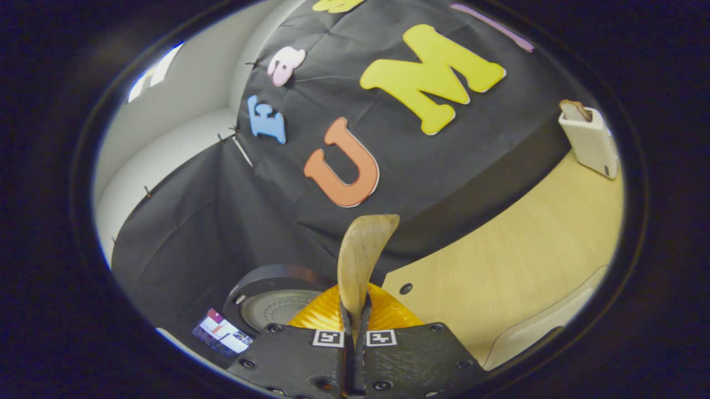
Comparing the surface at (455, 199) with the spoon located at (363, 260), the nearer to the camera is the spoon located at (363, 260).
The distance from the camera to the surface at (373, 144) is 54.2cm.
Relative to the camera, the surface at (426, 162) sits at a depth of 49.9cm.
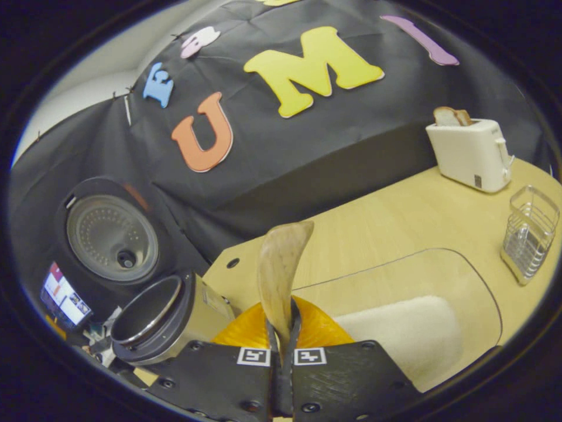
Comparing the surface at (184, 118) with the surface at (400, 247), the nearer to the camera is the surface at (400, 247).
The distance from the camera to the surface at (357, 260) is 34.3cm.
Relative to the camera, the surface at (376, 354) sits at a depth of 5.1cm.
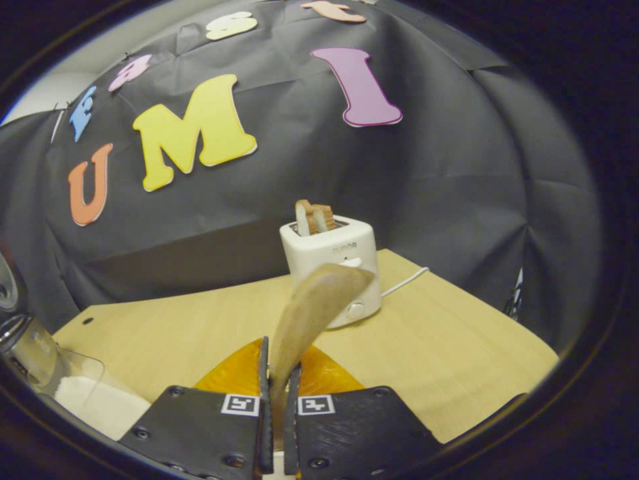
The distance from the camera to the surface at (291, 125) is 44.3cm.
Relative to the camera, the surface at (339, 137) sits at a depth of 45.6cm.
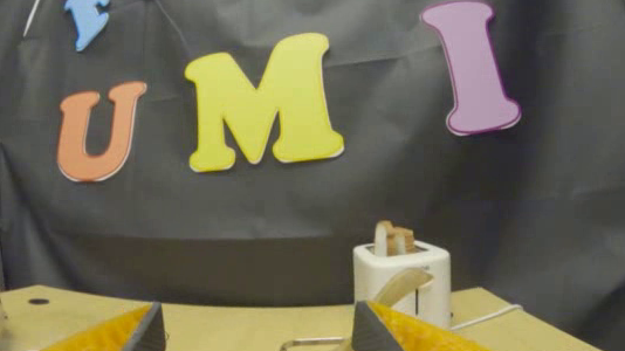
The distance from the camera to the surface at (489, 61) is 68.1cm.
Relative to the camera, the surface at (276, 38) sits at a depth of 83.1cm.
